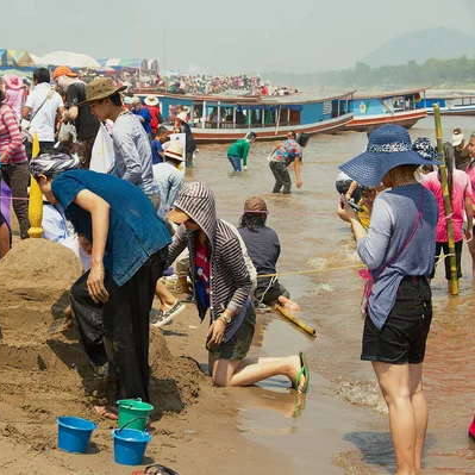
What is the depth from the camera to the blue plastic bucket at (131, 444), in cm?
476.6
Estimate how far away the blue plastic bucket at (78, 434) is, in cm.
484.0
